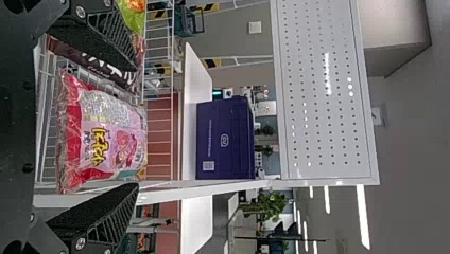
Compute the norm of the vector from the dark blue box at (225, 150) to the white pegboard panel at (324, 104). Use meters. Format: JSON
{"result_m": 0.900}

